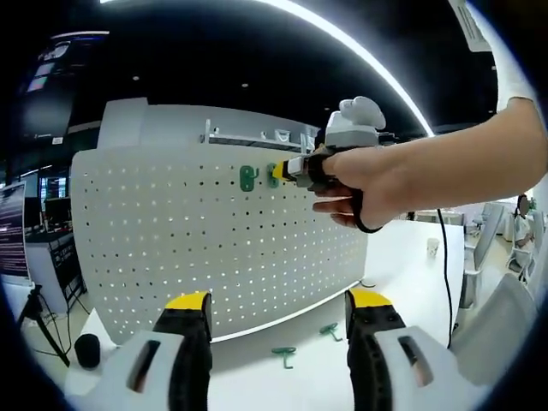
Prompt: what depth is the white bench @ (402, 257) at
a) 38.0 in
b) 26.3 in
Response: b) 26.3 in

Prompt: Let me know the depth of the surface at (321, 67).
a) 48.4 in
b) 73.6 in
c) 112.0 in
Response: b) 73.6 in

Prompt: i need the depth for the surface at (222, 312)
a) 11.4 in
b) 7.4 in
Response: a) 11.4 in

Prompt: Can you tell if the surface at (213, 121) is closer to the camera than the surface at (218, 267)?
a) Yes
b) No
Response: b) No

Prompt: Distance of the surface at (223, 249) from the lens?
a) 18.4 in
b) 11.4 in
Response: b) 11.4 in

